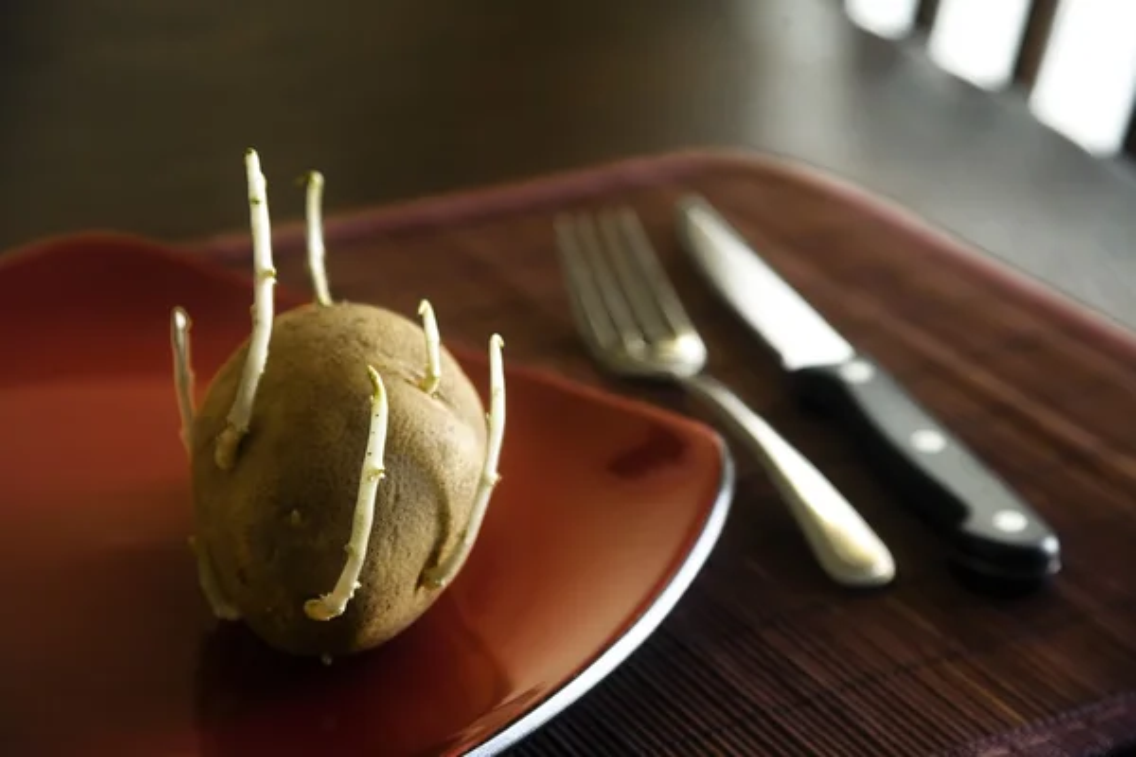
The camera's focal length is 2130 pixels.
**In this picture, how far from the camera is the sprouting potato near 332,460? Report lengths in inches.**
About 20.7 in.

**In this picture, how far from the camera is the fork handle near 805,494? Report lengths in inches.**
About 24.9 in.

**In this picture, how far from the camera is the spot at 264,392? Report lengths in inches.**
About 21.1 in.

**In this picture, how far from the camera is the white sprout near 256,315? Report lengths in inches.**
About 20.7 in.

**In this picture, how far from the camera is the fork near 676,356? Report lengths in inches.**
About 27.6 in.

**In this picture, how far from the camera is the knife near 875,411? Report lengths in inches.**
About 26.0 in.

